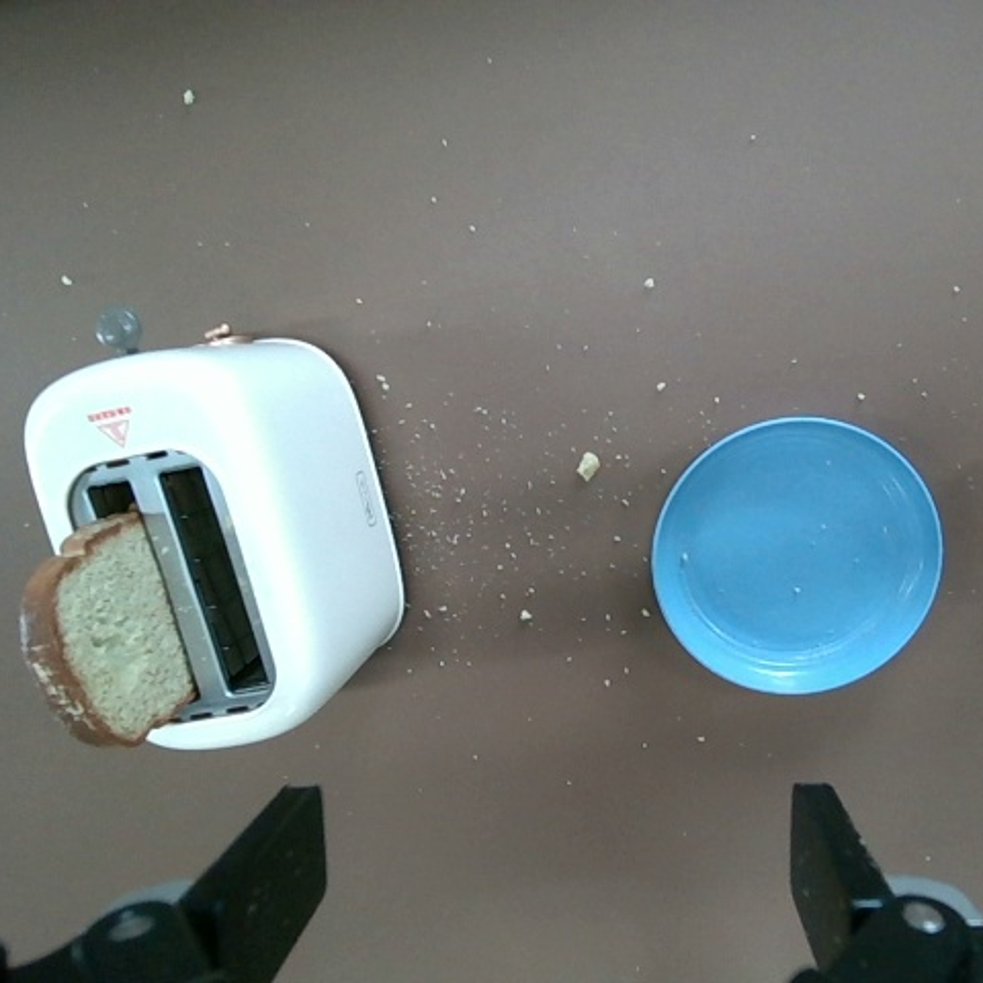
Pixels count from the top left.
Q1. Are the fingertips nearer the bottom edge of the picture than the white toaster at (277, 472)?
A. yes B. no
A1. A

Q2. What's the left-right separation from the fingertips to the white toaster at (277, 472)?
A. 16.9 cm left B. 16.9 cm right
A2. A

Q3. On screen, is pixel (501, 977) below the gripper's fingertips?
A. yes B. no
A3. A

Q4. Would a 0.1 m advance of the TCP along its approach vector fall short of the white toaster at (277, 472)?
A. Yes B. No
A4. A

